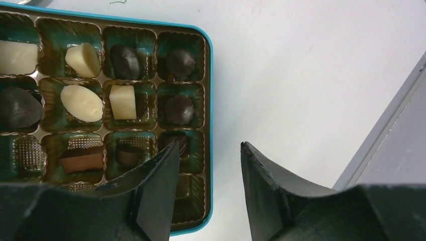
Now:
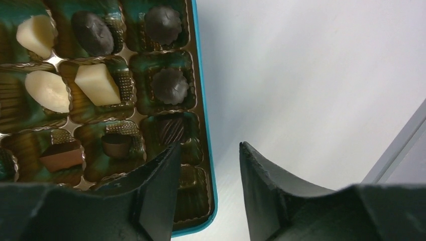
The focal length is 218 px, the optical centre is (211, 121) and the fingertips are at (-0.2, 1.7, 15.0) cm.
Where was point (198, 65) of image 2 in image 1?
[209, 95]
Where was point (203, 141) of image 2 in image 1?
[206, 154]
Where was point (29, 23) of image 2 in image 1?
[80, 48]
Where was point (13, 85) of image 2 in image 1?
[51, 93]
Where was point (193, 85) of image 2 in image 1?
[200, 110]
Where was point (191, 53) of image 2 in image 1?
[204, 86]
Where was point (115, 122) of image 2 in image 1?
[130, 134]
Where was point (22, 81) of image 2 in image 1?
[58, 91]
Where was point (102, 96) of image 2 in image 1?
[124, 111]
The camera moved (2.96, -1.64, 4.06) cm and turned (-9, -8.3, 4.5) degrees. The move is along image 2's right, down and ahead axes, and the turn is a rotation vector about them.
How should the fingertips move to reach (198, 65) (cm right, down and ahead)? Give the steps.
Match in image 1: (209, 95)
Lens distortion: small
Without the rotation = (209, 95) rotated by (9, 8.3, -4.5) degrees = (238, 58)
Shift in x = 238 - 198 = 40 px
Pixels from centre = 238 - 211 = 27 px
Depth = (focal length * move right - pixels from centre * move ahead) / shift = (218 * 2.96 - 27 * 4.06) / 40 = (645.28 - 109.62) / 40 = 535.66 / 40 = 13.4 cm
Right of the camera = (x - centre x) * depth / focal length = (198 - 211) * 13.4 / 218 = -0.8 cm
Down from the camera = (y - centre y) * depth / focal length = (65 - 121) * 13.4 / 218 = -3.4 cm
Offset = (right, down, depth) - fingertips = (-0.8, -3.4, 13.4) - (-0.2, 1.7, 15.0) = (-0.6, -5.1, -1.6) cm
Between the fingers? no
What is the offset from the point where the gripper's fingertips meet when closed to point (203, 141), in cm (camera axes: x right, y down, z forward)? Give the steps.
Match in image 1: (206, 154)
Lens distortion: small
Without the rotation = (206, 154) rotated by (9, 8.3, -4.5) degrees = (239, 119)
Shift in x = 239 - 203 = 36 px
Pixels from centre = 239 - 211 = 28 px
Depth = (focal length * move right - pixels from centre * move ahead) / shift = (218 * 2.96 - 28 * 4.06) / 36 = (645.28 - 113.68) / 36 = 531.6 / 36 = 14.8 cm
Right of the camera = (x - centre x) * depth / focal length = (203 - 211) * 14.8 / 218 = -0.5 cm
Down from the camera = (y - centre y) * depth / focal length = (141 - 121) * 14.8 / 218 = 1.4 cm
Offset = (right, down, depth) - fingertips = (-0.5, 1.4, 14.8) - (-0.2, 1.7, 15.0) = (-0.3, -0.3, -0.2) cm
Between the fingers? yes
